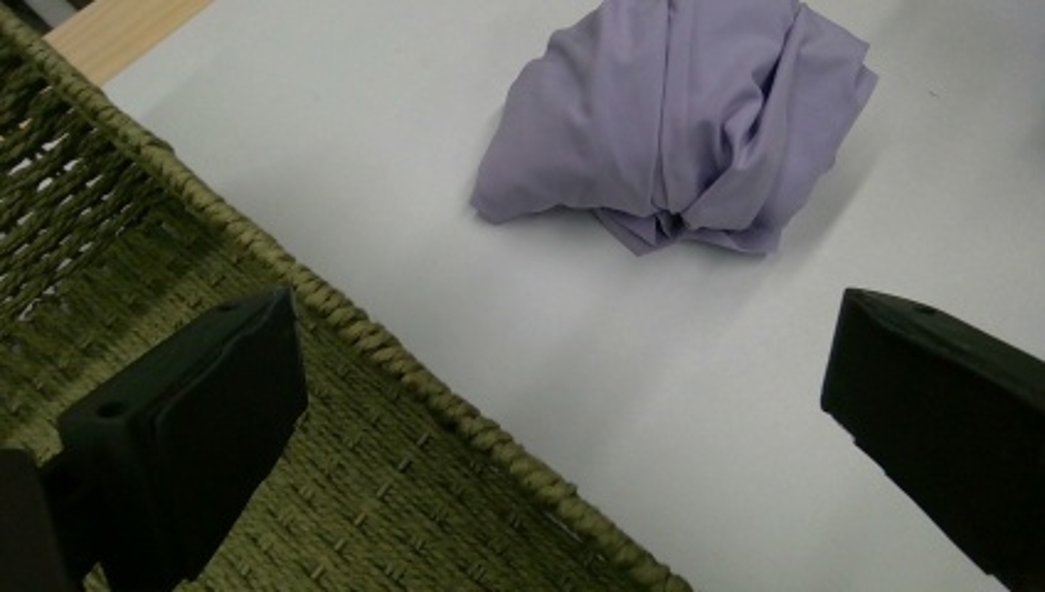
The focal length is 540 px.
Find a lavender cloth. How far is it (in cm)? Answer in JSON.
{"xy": [683, 107], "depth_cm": 19.9}
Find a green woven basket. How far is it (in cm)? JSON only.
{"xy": [405, 501], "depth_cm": 21.7}
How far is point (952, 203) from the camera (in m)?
0.26
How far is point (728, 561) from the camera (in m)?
0.20
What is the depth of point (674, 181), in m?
0.21
